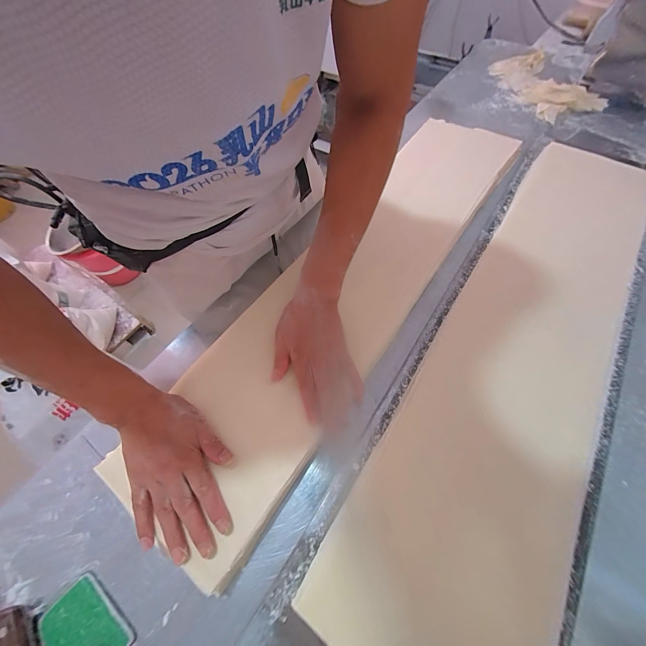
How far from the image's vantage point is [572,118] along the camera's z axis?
79.8 cm

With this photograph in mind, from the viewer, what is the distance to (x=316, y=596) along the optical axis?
311mm

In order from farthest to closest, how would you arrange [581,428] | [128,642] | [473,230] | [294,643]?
1. [473,230]
2. [581,428]
3. [128,642]
4. [294,643]

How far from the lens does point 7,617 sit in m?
0.334

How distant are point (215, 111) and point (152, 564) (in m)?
0.492

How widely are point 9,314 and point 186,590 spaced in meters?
0.368

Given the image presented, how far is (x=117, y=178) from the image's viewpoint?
0.242m

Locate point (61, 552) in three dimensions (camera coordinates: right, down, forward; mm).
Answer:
(-330, 290, 379)

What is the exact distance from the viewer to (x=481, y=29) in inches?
50.73

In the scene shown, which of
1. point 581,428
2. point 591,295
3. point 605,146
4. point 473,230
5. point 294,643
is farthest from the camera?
point 605,146

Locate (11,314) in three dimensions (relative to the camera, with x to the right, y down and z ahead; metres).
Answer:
(-0.330, -0.009, 0.319)

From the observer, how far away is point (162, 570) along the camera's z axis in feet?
1.198

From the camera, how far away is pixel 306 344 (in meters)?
0.424

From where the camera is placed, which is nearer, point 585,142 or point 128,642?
point 128,642

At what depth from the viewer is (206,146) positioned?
0.240 metres

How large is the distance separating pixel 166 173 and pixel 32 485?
47.7 centimetres

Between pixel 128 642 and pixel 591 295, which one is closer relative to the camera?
pixel 128 642

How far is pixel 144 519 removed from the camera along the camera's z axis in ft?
1.152

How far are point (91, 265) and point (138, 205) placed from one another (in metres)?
1.574

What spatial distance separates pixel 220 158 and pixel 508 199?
2.020 ft

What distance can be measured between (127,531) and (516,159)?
0.996m

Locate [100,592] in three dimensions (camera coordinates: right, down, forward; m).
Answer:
(-0.263, 0.319, 0.355)

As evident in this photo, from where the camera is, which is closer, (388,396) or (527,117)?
(388,396)
